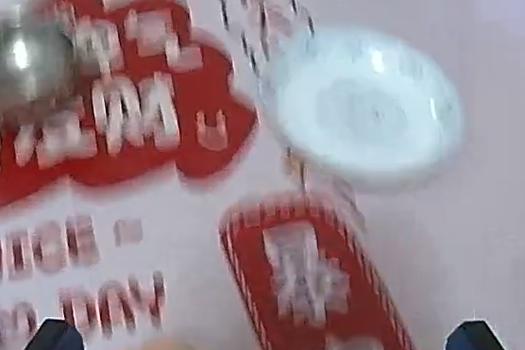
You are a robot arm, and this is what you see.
Input: Does the white patterned plate near (366,106) measure narrower than 41 cm? True or false?
Output: true
Input: Which way sideways should the white patterned plate near (366,106) move so that it sits halfway across the photo horizontally?
Output: left
